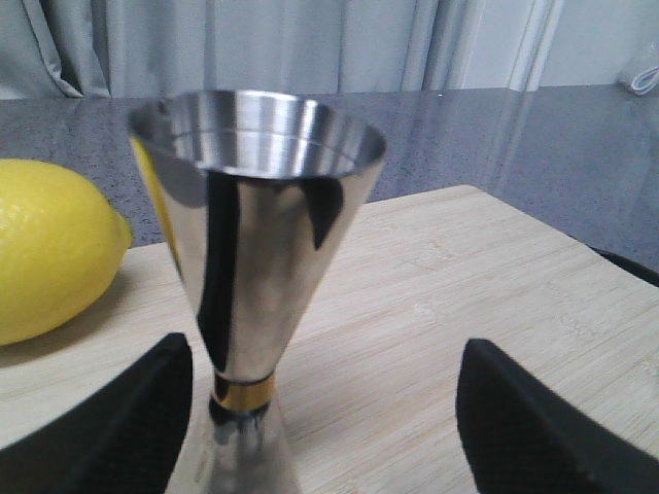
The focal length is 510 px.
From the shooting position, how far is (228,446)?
4.82 inches

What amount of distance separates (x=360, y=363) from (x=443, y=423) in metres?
0.040

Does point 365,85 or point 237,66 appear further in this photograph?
point 365,85

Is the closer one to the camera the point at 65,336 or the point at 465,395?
the point at 465,395

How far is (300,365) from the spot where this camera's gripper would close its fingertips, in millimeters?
93

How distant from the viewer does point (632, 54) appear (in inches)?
40.41

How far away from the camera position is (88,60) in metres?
0.500

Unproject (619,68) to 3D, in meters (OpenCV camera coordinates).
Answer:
(0.581, -0.317, 1.031)

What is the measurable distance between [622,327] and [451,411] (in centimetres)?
12.0

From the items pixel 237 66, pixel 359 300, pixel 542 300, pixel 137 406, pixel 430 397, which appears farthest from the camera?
pixel 237 66

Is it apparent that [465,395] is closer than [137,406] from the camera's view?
No

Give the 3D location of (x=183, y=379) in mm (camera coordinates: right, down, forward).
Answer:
(-31, 32, 107)

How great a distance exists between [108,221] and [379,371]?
0.122 meters

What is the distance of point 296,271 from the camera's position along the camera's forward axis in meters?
0.090

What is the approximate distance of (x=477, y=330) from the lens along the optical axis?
0.241 meters

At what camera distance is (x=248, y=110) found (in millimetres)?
108

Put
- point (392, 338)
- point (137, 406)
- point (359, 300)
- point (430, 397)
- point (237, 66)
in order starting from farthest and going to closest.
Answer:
point (237, 66) → point (359, 300) → point (392, 338) → point (430, 397) → point (137, 406)

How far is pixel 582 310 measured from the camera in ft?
0.877

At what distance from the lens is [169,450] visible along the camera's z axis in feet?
0.331

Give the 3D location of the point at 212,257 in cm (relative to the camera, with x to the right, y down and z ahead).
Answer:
(-2.0, 0.5, 8.5)

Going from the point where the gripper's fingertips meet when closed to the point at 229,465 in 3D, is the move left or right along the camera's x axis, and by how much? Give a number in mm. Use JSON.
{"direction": "left", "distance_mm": 24}

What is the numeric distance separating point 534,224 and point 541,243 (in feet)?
0.086

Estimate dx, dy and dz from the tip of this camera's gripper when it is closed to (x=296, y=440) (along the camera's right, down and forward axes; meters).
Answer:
(-0.011, 0.041, 0.059)

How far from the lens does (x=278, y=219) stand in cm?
7.8

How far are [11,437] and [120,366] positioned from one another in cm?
4.0

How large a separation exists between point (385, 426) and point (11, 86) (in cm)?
48.6

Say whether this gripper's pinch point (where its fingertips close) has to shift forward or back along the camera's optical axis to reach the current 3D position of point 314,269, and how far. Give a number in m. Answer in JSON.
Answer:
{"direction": "back", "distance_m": 0.022}
